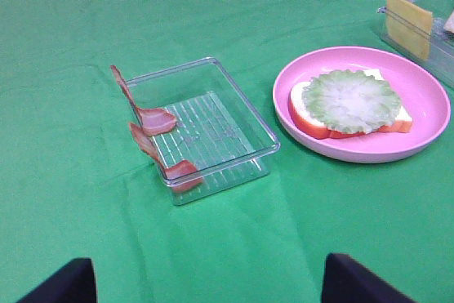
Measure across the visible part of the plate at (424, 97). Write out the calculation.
Physical size ≈ 20.6 cm
Edge pixels: (274, 104), (449, 104)
Apparent size = 449 − 274 = 175 px
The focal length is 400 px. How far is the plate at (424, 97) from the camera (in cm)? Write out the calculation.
Depth = focal length × physical size ÷ apparent size = 400 × 20.6 ÷ 175 = 47.1 cm
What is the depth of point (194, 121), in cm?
53.6
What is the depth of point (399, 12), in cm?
58.2
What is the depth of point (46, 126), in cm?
54.6
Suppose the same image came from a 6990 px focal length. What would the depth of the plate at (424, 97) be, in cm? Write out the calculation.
Depth = focal length × physical size ÷ apparent size = 6990 × 20.6 ÷ 175 = 822.8 cm
